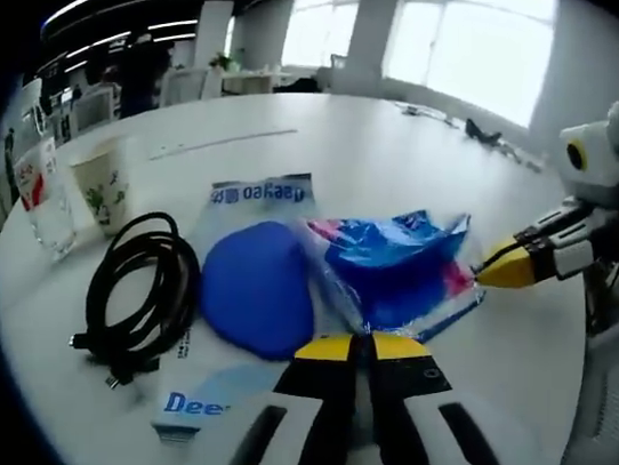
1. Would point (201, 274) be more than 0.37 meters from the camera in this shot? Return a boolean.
false
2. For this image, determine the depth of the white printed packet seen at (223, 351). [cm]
Close to 11.5 centimeters.
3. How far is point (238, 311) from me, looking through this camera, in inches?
I'd say 5.2 inches.
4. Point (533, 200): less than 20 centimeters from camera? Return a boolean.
false
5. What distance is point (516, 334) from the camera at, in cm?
Its depth is about 12.7 centimeters.
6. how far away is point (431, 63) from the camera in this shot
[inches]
Its depth is about 69.8 inches.
